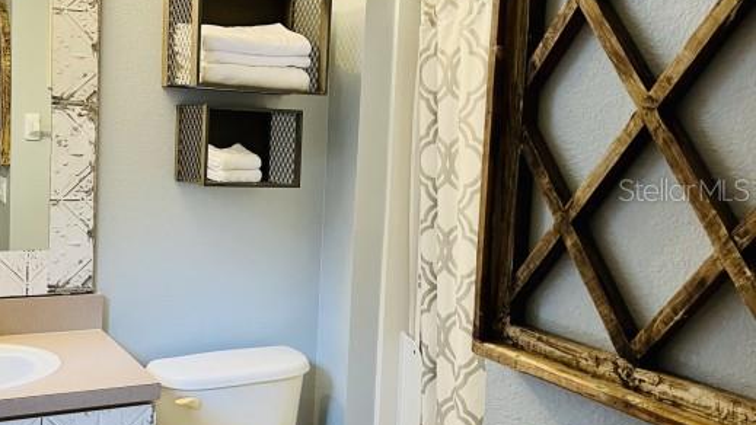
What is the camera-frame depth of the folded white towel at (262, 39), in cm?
249.6
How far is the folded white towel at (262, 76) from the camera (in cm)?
248.8
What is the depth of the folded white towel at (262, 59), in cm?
248.8
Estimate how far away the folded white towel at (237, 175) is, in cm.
252.3
